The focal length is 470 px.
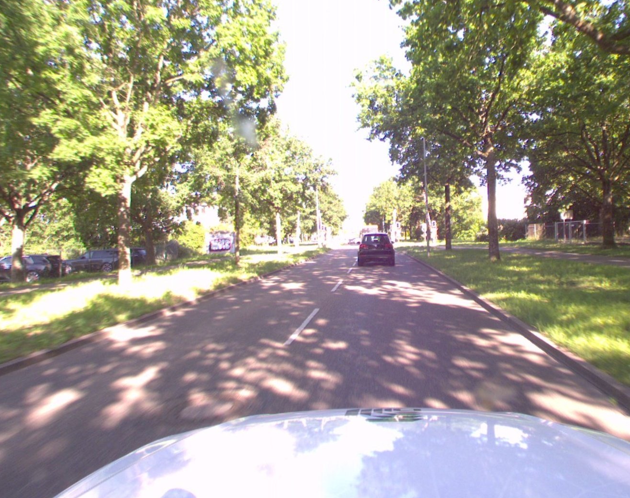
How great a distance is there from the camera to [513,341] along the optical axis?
20.8 ft

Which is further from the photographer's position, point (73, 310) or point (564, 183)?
point (564, 183)

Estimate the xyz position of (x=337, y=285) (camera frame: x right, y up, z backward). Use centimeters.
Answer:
(76, -108, -1419)

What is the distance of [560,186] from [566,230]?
1220 cm

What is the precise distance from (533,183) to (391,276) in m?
18.3

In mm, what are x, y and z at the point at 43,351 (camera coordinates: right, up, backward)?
(-3809, -1439, -7361)

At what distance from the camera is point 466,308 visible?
914 cm

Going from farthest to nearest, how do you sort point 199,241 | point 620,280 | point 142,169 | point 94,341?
point 199,241 > point 142,169 > point 620,280 > point 94,341

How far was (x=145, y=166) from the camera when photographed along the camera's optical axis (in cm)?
1480

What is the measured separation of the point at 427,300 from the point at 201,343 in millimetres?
5257

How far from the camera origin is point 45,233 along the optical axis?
4647 centimetres

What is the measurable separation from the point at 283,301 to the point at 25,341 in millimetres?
5209

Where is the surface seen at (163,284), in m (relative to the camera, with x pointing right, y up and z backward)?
(-4.75, -1.12, -15.99)

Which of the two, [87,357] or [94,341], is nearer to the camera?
[87,357]

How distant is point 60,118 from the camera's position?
418 inches

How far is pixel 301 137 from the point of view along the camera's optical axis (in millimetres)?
37576

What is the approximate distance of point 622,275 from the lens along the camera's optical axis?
11340mm

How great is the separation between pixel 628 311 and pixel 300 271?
15989mm

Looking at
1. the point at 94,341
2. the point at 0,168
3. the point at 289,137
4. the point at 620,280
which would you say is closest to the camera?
the point at 94,341

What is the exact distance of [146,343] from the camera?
304 inches

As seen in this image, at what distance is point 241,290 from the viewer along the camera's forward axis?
49.4ft

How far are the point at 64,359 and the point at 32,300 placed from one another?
21.9ft

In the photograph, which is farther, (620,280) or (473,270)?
(473,270)
